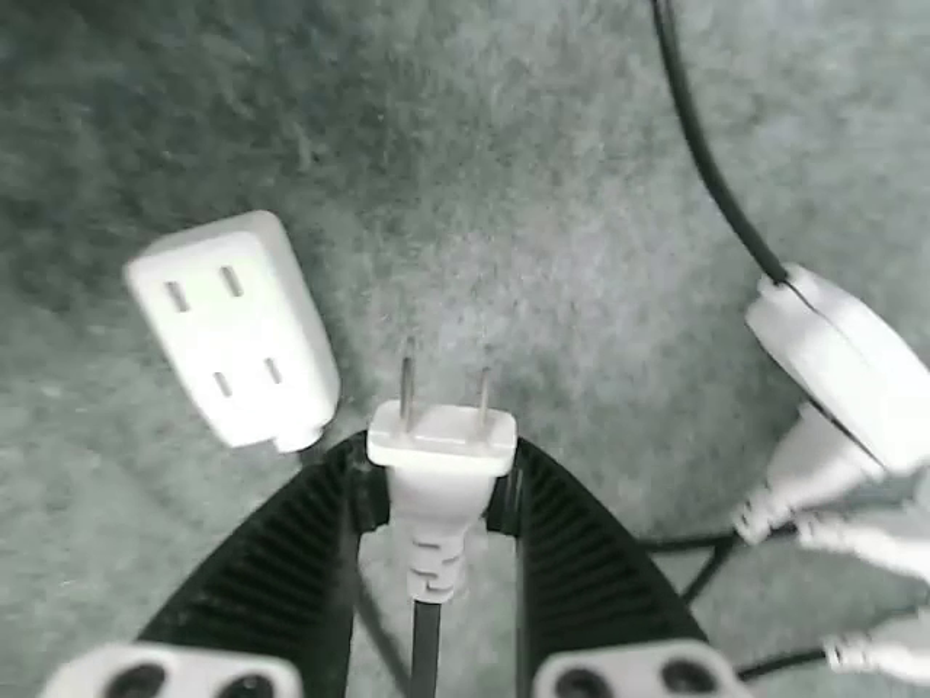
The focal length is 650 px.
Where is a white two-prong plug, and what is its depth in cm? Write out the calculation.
Location: (443, 454)
Opposite edges: (368, 450), (488, 502)
Span in pixels = √((488 − 368)² + (502 − 450)²) = 131 px
True span ≈ 2.4 cm
Distance = focal length × true span / span in pixels = 650 × 2.4 / 131 = 11.9 cm
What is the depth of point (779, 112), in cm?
15.0
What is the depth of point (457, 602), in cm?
20.1
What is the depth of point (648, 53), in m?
0.140
